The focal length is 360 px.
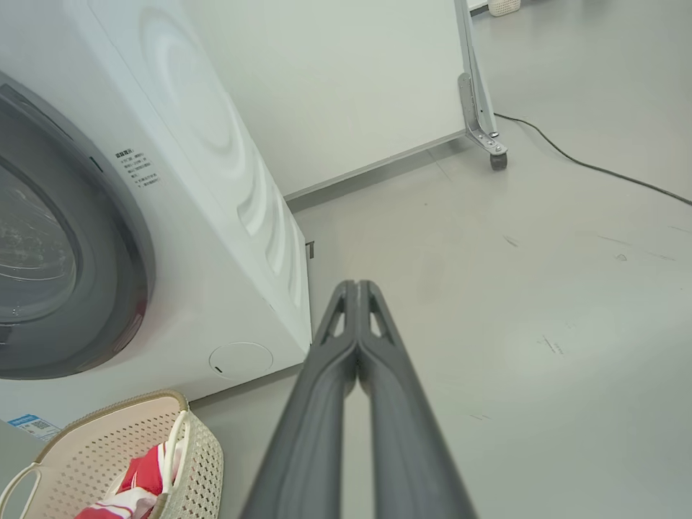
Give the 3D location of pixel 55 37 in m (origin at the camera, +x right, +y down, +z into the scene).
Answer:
(-0.267, -0.205, 0.330)

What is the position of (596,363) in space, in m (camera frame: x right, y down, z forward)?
(0.349, 0.145, 0.482)

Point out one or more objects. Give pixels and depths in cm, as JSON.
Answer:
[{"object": "white wall panel", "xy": [351, 87], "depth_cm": 93.7}]

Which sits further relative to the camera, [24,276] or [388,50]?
[388,50]

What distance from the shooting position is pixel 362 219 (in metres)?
1.02

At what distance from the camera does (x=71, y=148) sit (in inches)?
14.06

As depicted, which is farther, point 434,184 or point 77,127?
point 434,184

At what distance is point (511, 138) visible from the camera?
42.18 inches

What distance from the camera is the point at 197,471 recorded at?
1.517ft

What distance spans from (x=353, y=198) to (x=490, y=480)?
0.87m

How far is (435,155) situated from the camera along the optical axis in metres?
1.16

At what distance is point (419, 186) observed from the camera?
1.04m

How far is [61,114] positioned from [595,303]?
0.74 metres

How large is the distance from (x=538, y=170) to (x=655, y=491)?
28.77 inches

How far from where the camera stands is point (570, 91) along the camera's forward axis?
46.24 inches

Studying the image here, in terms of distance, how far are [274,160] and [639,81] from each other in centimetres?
109.9

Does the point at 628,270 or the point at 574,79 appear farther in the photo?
the point at 574,79

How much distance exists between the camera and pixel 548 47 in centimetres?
160.4
